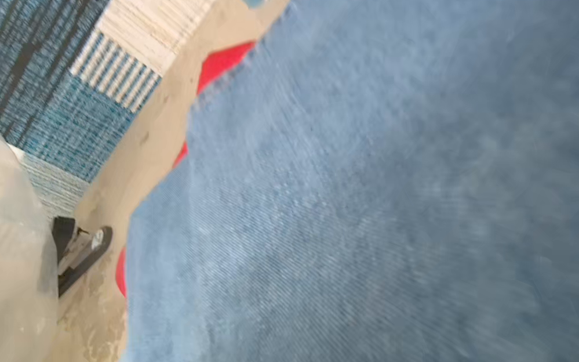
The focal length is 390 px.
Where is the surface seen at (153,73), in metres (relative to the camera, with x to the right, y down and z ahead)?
(-0.207, -0.149, 0.574)

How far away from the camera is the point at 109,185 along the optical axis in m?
0.551

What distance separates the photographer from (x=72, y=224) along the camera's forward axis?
45.7cm

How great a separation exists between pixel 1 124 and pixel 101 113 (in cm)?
14.1

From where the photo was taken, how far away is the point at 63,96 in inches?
21.16

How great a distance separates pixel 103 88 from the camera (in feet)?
1.821

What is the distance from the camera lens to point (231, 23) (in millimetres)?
485

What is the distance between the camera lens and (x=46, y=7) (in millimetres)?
474

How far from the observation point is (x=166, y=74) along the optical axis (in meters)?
0.563

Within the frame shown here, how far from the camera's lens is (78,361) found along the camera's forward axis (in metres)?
0.418

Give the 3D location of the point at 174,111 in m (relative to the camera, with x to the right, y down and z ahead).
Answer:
(-0.153, -0.084, 0.498)
